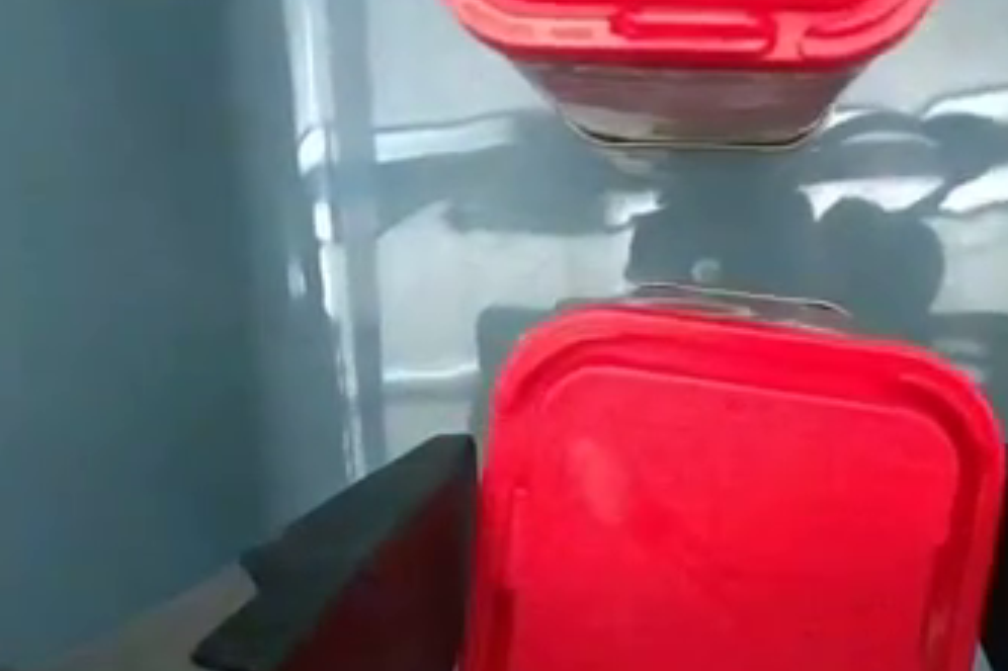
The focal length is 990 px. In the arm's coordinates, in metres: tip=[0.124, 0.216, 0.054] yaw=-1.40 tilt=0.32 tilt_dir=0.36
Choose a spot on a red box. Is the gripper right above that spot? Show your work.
Red box: pixel (727, 584)
Going straight down, the gripper lands at: (703, 490)
Gap right in the image ≈ 0.001 m
Gap up in the image ≈ -0.005 m
Image right, in the arm's axes = (cos(yaw), sin(yaw)) = (cos(-1.40), sin(-1.40)) = (0.170, -0.985)
Image up, in the arm's axes = (-sin(yaw), cos(yaw)) = (0.985, 0.170)
Move = gap right * image right + gap up * image up = 0.001 * (0.170, -0.985) + (-0.005) * (0.985, 0.170) = (-0.005, -0.002) m
Target = tip + move = (0.124, 0.216) + (-0.005, -0.002) = (0.119, 0.214) m
Distance to move = sqrt((-0.005)^2 + (-0.002)^2) = 0.005 m
Lined up (within 0.02 m)? 0.005 < 0.02, so yes
